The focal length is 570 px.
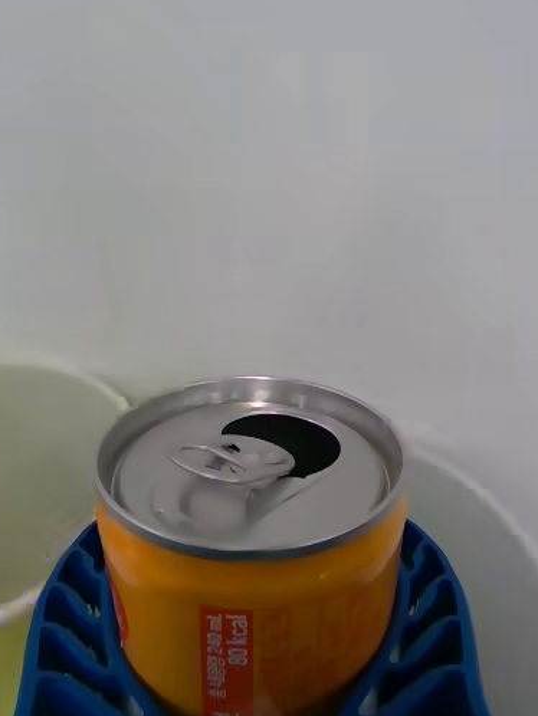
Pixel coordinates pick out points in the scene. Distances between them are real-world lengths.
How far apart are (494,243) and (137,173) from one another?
0.181 metres

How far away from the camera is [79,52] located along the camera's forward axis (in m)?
0.267

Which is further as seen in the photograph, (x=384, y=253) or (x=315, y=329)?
(x=315, y=329)

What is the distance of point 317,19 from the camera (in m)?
0.236

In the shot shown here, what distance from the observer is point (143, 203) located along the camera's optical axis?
299mm

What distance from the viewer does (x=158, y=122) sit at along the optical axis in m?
0.276

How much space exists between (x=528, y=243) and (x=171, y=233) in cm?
17.6

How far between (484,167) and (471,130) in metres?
0.017

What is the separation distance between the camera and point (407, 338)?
0.295 metres

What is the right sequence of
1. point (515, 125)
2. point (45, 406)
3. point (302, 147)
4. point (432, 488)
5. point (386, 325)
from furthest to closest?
point (45, 406) > point (432, 488) > point (386, 325) > point (302, 147) > point (515, 125)

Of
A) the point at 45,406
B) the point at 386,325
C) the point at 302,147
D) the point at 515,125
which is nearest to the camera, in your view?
the point at 515,125

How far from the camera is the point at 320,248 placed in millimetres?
282

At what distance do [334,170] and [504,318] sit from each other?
0.354 ft

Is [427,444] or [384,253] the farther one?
[427,444]

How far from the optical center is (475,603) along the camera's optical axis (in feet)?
1.017

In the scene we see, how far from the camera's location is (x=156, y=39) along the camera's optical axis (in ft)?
0.841

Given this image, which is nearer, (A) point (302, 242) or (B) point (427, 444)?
(A) point (302, 242)

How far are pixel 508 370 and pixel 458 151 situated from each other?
11.2 centimetres

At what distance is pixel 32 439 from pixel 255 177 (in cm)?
25.4

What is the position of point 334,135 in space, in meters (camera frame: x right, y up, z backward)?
(0.030, 0.103, -0.258)

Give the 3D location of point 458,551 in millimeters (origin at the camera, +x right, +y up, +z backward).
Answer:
(104, -107, -321)

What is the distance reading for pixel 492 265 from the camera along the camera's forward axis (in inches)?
10.34

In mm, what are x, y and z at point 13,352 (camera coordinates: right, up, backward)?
(-177, 4, -384)
